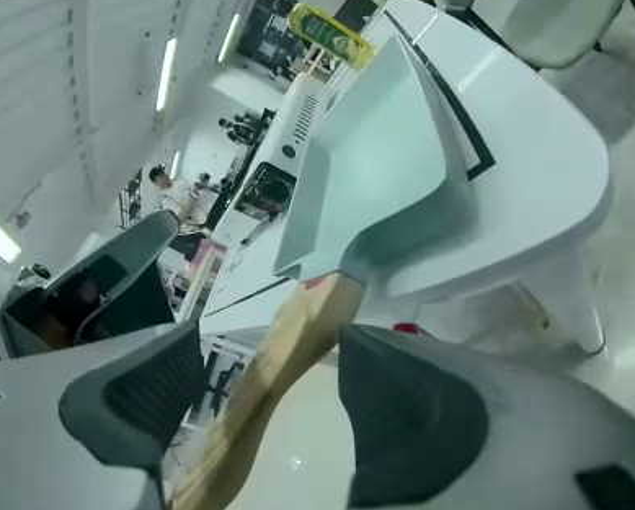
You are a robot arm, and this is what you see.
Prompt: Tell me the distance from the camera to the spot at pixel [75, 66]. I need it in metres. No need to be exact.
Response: 1.2 m

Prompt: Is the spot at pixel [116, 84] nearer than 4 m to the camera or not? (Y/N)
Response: Y

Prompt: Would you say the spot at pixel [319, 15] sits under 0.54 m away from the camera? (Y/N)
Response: Y

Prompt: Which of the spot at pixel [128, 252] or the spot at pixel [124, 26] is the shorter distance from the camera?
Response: the spot at pixel [128, 252]

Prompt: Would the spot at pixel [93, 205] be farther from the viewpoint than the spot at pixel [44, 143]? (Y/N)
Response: Y

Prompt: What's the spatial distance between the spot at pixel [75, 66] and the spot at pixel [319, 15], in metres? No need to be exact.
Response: 2.8 m

